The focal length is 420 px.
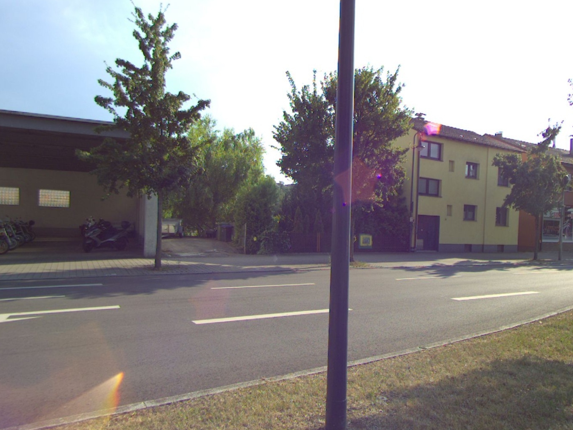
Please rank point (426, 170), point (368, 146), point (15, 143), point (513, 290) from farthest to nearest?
point (426, 170) → point (15, 143) → point (368, 146) → point (513, 290)

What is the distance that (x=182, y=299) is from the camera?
8232mm

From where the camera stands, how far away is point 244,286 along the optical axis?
10.3 meters

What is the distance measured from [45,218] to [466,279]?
1241 inches

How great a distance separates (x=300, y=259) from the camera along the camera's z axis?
18.0 m

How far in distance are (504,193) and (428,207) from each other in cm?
444

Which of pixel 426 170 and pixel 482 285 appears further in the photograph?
pixel 426 170

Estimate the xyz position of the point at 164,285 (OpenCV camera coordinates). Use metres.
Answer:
(-2.93, 1.64, 10.18)

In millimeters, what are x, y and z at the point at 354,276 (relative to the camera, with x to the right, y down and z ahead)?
(2162, 1842, 12986)

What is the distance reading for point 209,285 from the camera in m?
10.4

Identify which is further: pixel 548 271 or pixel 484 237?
pixel 484 237

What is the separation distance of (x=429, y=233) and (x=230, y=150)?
545 inches

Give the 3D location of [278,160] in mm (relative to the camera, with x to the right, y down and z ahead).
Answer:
(-296, -2069, 16764)

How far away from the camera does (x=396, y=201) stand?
24.8 metres

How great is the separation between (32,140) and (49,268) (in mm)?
8945

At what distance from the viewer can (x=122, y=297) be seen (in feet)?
27.7

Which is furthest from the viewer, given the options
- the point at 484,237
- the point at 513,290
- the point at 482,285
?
the point at 484,237

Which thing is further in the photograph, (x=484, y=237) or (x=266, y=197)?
(x=484, y=237)

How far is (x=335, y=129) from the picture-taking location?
2.70 metres

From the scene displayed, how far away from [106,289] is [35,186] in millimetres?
27749

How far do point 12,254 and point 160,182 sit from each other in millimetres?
6705

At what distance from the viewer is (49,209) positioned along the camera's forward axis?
33.0 m

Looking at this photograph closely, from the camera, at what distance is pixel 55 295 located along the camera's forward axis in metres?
8.57
